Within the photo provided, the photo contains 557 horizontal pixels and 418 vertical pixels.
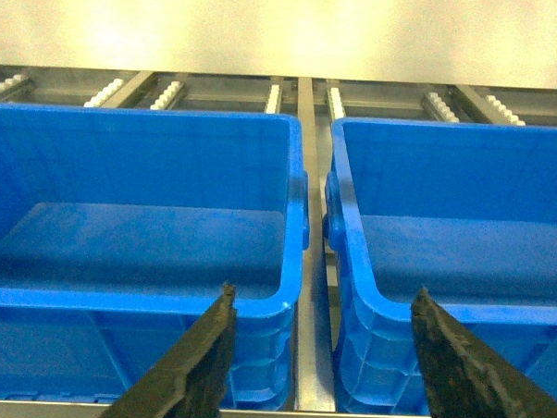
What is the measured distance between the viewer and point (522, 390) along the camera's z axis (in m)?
0.064

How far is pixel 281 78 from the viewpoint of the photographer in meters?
1.083

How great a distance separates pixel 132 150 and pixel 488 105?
0.872m

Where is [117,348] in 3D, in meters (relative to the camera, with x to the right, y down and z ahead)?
(-0.122, 0.106, 0.280)

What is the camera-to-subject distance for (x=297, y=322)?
1.321 feet

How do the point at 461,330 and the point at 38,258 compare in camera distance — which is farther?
the point at 38,258

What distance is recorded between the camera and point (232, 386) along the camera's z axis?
309 mm

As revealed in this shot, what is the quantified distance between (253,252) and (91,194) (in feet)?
0.899

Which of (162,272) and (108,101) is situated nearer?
(162,272)

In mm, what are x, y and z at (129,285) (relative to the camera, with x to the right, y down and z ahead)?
(-190, 98, 472)

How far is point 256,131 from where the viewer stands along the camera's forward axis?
0.494 metres

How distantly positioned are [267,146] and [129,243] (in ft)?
0.778

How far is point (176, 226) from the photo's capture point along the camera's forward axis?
55.1 cm

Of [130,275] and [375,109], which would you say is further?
[375,109]

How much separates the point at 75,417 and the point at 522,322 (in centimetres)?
38.4

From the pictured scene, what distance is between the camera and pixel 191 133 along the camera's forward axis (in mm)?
502

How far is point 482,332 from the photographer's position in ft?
0.812
